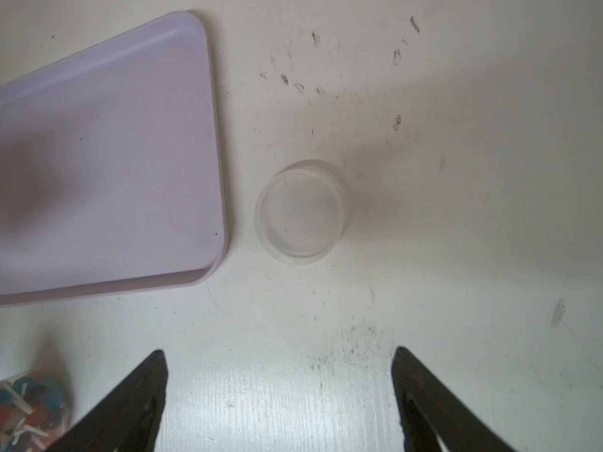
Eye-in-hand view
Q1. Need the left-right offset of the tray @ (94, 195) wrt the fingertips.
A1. left: 6.8 inches

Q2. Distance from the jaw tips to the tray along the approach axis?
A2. 6.5 inches

